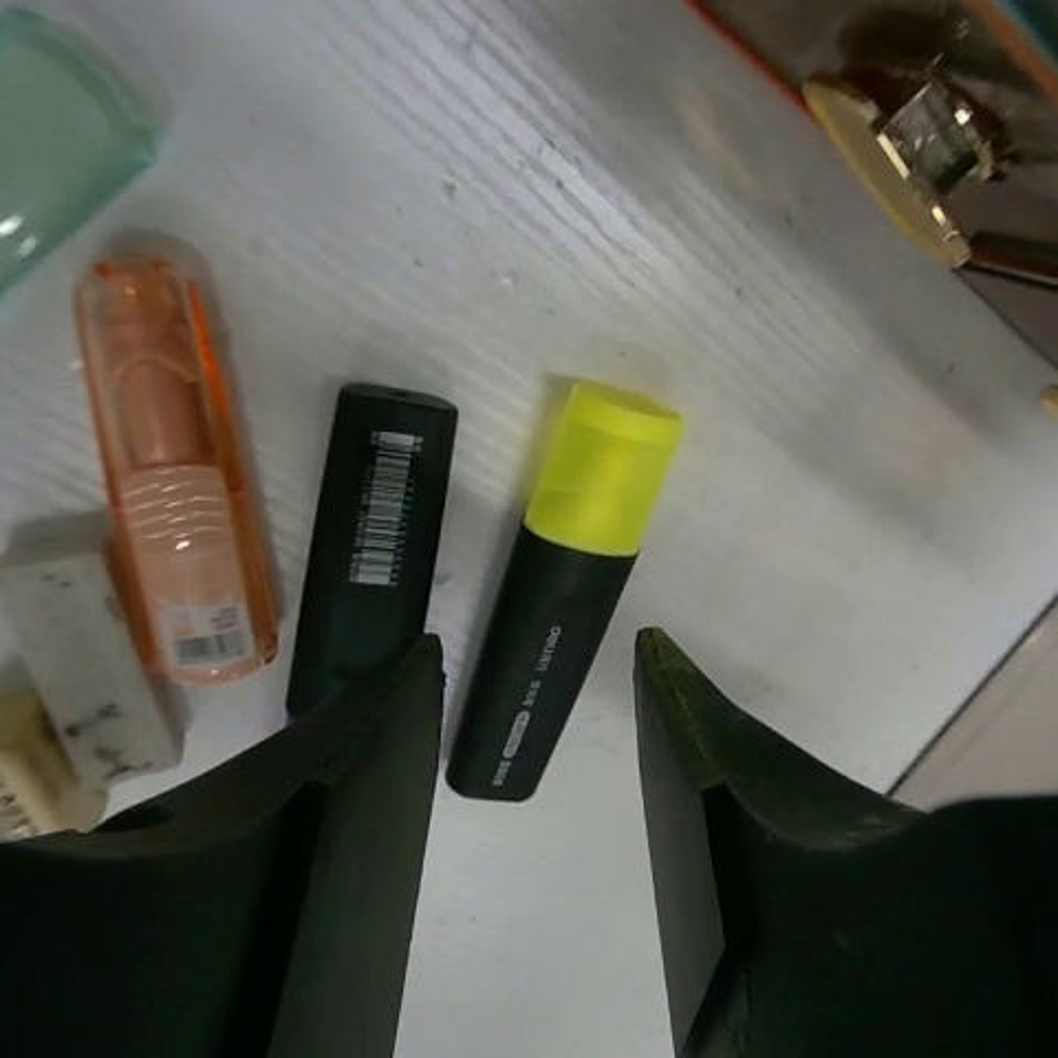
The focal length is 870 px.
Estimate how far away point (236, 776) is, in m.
0.086
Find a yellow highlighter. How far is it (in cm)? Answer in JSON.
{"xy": [616, 439], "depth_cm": 17.6}
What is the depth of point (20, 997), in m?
0.041
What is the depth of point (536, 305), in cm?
17.7
